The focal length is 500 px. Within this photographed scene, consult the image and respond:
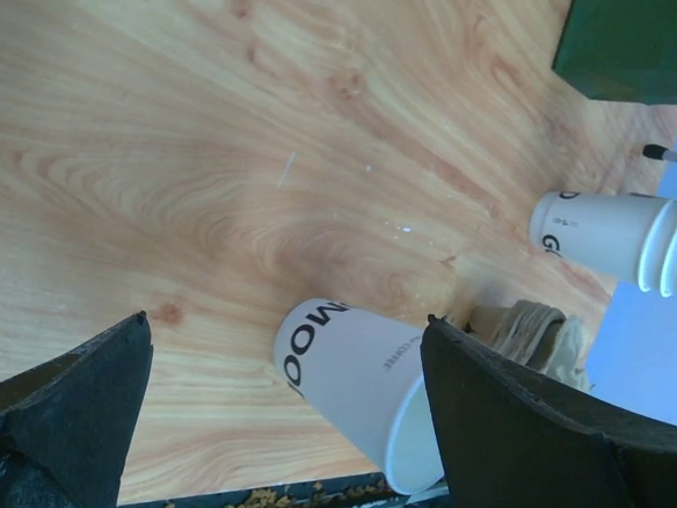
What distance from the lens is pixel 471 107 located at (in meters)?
0.41

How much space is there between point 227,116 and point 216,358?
0.14 metres

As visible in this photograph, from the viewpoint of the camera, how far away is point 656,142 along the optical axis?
75.8cm

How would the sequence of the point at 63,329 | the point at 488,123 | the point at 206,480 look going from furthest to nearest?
the point at 488,123
the point at 206,480
the point at 63,329

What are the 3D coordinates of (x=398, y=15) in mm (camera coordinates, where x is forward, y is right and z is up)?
(322, 37, 149)

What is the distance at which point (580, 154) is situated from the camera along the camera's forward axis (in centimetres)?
58.2

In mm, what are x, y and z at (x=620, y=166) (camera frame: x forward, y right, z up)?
(683, 362, 113)

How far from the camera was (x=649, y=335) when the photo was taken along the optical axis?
0.82 m

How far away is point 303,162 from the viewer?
0.978ft

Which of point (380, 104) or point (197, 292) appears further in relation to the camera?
point (380, 104)

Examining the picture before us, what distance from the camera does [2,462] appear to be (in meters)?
0.07

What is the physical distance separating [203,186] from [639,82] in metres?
0.40

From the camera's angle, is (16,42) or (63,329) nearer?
(16,42)

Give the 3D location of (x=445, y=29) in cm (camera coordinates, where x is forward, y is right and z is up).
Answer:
(35.8, 7.3, 15.6)

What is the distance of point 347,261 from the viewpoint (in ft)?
1.15

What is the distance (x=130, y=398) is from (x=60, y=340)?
4.93 inches

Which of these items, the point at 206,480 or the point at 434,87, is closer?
the point at 206,480

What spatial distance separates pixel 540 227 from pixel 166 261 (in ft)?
1.34

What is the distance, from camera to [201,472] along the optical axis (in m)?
0.31

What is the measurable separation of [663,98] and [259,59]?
413mm

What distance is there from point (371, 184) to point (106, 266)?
18.5cm

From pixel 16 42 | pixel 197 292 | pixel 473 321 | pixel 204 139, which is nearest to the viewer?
pixel 16 42

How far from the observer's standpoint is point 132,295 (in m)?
0.24
